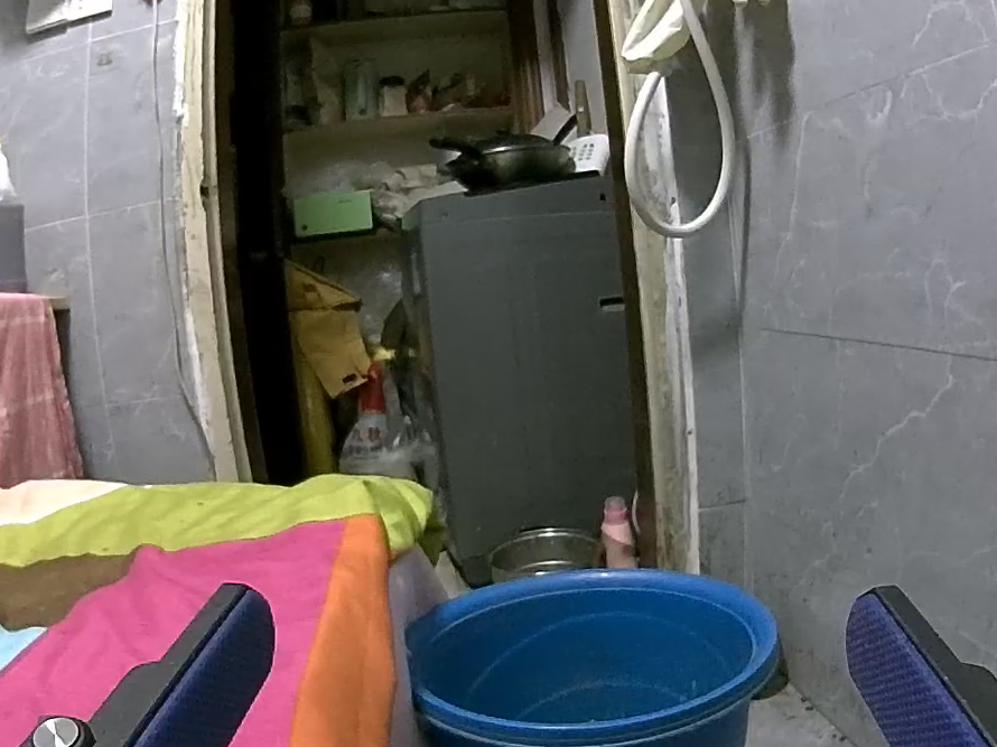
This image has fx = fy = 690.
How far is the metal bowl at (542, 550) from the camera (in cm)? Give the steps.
True span ≈ 22.2 cm
Opposite edges: (490, 560), (597, 542)
Span in pixels = sqrt((597 - 490)^2 + (560 - 542)^2) = 109 px
Distance from the camera = focal length * true span / span in pixels = 690 * 22.2 / 109 = 140.5 cm
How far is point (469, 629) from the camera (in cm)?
54.0
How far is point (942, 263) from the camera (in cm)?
60.3
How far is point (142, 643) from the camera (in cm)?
30.5
